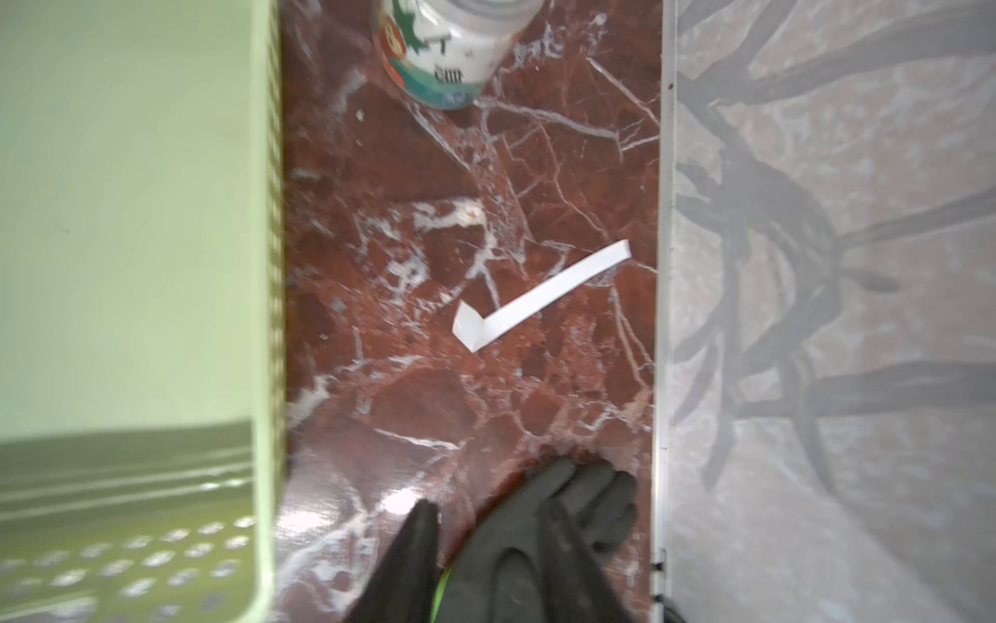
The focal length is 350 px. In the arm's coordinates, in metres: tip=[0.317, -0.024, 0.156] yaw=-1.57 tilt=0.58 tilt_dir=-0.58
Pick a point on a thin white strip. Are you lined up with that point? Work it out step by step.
Thin white strip: pixel (475, 329)
Where the gripper would land: (414, 396)
Offset right in the image ≈ 0.042 m
Offset up in the image ≈ 0.042 m
Image right, in the arm's axes = (cos(yaw), sin(yaw)) = (cos(-1.57), sin(-1.57)) = (0.001, -1.000)
Image up, in the arm's axes = (-sin(yaw), cos(yaw)) = (1.000, 0.001)
Move = offset right * image right + offset up * image up = 0.042 * (0.001, -1.000) + 0.042 * (1.000, 0.001) = (0.042, -0.042) m
New position = tip + move = (0.317, -0.024) + (0.042, -0.042) = (0.359, -0.066) m
Length of the move = sqrt(0.042^2 + (-0.042)^2) = 0.059 m
Lined up (within 0.02 m)? 0.059 >= 0.02, so no
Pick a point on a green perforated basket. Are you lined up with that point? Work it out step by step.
Green perforated basket: pixel (143, 230)
Where the gripper would land: (414, 396)
Offset right in the image ≈ -0.140 m
Offset up in the image ≈ 0.090 m
Image right, in the arm's axes = (cos(yaw), sin(yaw)) = (cos(-1.57), sin(-1.57)) = (0.001, -1.000)
Image up, in the arm's axes = (-sin(yaw), cos(yaw)) = (1.000, 0.001)
Move = offset right * image right + offset up * image up = -0.140 * (0.001, -1.000) + 0.090 * (1.000, 0.001) = (0.090, 0.140) m
New position = tip + move = (0.317, -0.024) + (0.090, 0.140) = (0.407, 0.116) m
Length of the move = sqrt(0.090^2 + 0.140^2) = 0.166 m
Lined up (within 0.02 m)? 0.166 >= 0.02, so no
